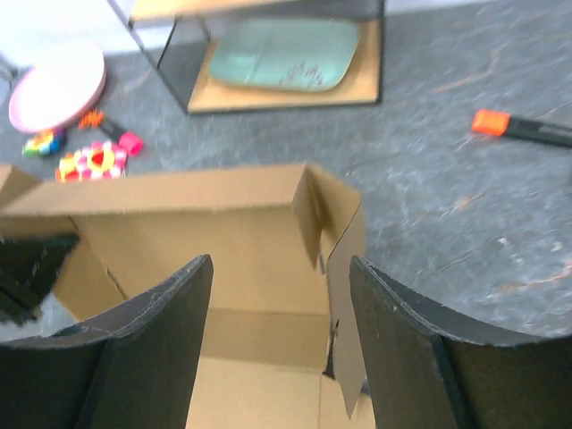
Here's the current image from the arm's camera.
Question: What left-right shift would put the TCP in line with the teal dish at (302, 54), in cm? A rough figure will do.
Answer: 3 cm to the right.

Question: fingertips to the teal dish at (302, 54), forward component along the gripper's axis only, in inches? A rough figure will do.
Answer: Around 17 in.

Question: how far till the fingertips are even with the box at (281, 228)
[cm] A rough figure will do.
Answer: Around 11 cm.

